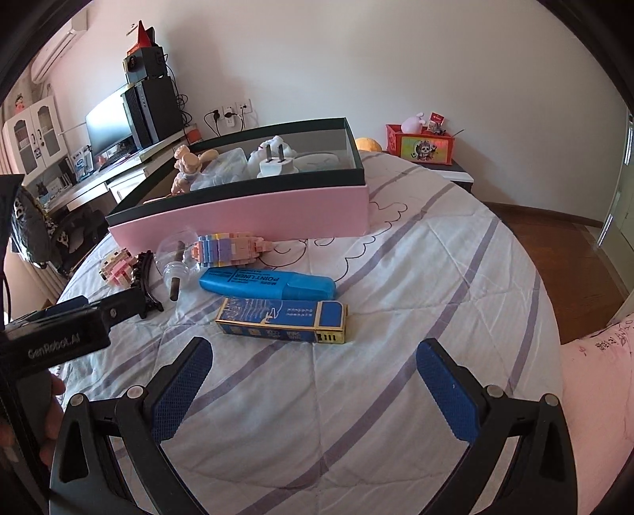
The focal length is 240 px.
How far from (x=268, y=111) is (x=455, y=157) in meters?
1.127

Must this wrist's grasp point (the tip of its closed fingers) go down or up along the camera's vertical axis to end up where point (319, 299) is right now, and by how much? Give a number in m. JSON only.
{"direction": "up", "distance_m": 0.020}

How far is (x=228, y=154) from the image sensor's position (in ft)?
0.739

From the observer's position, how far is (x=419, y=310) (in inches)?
5.46

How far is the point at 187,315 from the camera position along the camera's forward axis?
6.34 inches

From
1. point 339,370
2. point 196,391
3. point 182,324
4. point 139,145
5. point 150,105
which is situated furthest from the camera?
point 139,145

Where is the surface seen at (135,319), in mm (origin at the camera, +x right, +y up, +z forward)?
(-147, -39, 161)

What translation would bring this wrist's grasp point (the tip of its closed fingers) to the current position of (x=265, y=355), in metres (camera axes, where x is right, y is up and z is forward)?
(-0.028, -0.012, 0.004)

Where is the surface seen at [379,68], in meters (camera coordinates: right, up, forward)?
(0.348, 1.046, 0.897)

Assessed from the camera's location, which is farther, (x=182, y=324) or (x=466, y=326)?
(x=182, y=324)

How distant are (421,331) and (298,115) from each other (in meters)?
1.340

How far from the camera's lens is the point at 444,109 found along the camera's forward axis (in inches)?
39.24

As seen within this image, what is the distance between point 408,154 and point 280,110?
28.16 inches

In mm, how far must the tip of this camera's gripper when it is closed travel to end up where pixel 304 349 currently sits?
10

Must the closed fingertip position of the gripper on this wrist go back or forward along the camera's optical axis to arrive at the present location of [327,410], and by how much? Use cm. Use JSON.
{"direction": "back", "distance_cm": 2.3}

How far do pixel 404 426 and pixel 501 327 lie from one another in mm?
88

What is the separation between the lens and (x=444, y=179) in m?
0.263

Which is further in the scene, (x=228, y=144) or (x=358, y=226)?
(x=228, y=144)

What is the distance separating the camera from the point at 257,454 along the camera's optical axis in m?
0.091

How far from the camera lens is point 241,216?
19.2 cm

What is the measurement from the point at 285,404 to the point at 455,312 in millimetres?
113

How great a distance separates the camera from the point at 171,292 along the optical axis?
16.3 cm

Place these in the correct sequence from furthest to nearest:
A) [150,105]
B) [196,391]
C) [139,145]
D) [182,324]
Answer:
[139,145], [150,105], [182,324], [196,391]

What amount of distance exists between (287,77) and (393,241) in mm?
1281

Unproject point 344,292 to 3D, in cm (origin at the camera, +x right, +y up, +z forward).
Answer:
(2.1, -1.4, 15.8)

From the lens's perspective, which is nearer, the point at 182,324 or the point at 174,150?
the point at 182,324

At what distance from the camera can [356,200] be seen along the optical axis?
178 mm
